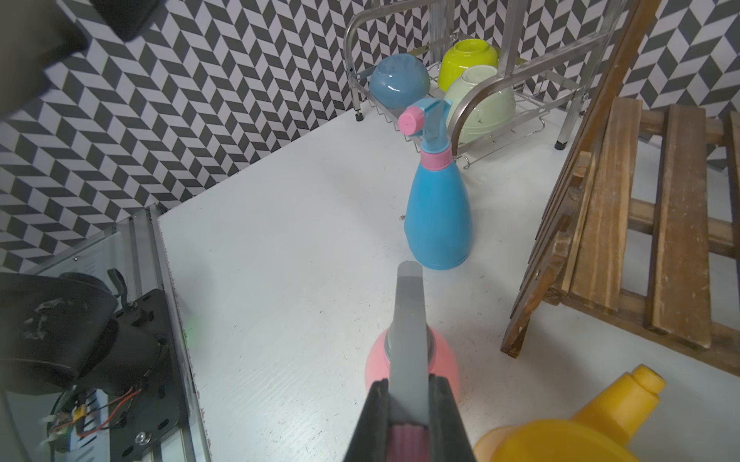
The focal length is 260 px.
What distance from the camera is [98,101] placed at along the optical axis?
15.19 inches

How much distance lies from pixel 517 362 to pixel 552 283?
5.69 inches

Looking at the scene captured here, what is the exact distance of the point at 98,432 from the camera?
0.279 meters

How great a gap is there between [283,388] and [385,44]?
2.213ft

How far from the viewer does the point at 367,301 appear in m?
0.327

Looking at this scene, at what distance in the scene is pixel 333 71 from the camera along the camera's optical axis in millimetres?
557

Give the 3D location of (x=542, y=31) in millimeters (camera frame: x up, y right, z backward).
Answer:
(349, 281, -463)

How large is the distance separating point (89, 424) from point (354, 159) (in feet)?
1.544

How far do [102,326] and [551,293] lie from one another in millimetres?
382

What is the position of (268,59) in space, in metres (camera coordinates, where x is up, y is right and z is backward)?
(0.310, -0.215, -0.475)

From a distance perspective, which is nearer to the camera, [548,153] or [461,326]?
[461,326]

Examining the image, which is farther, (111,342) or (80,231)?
(80,231)

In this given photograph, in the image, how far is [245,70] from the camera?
0.464 metres

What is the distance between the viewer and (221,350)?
316 millimetres

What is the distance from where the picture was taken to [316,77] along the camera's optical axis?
1.779 ft

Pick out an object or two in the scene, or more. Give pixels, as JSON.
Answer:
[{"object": "pink spray bottle", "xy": [444, 362]}]

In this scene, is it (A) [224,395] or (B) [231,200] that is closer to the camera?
(A) [224,395]

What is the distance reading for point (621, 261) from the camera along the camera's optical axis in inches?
6.39
